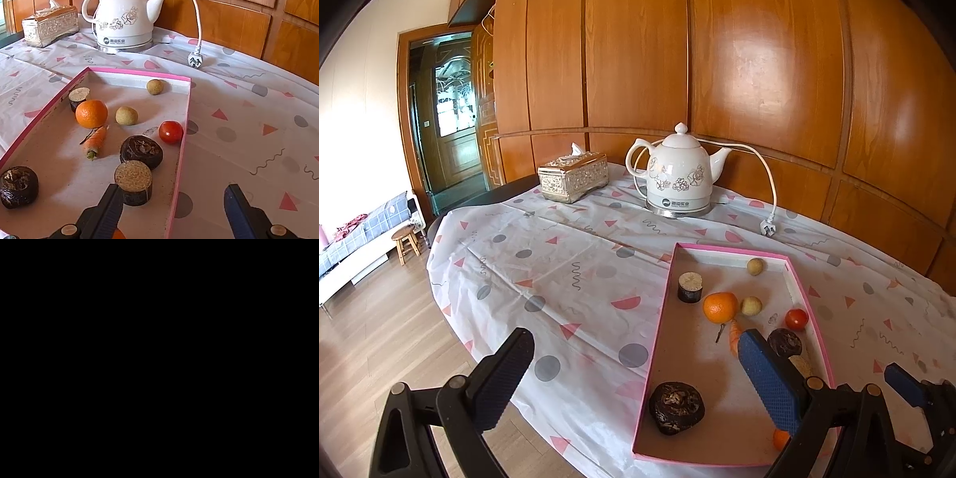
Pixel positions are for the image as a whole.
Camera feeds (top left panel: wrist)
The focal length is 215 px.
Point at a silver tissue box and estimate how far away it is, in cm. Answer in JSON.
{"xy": [50, 25], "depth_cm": 52.4}
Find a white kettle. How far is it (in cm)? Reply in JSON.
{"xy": [124, 16], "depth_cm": 43.2}
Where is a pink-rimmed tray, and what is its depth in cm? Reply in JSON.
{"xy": [174, 194], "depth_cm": 17.5}
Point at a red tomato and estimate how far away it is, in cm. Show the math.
Pixel: (170, 132)
Endpoints: (158, 129), (183, 135)
Size in pixels = sqrt((183 - 158)^2 + (135 - 129)^2) = 26 px
True size ≈ 3.0 cm
Distance from the camera = focal length * true size / size in pixels = 215 * 3.0 / 26 = 24.8 cm
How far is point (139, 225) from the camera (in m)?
0.18
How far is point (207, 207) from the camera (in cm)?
20.3
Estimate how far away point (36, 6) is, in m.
0.82
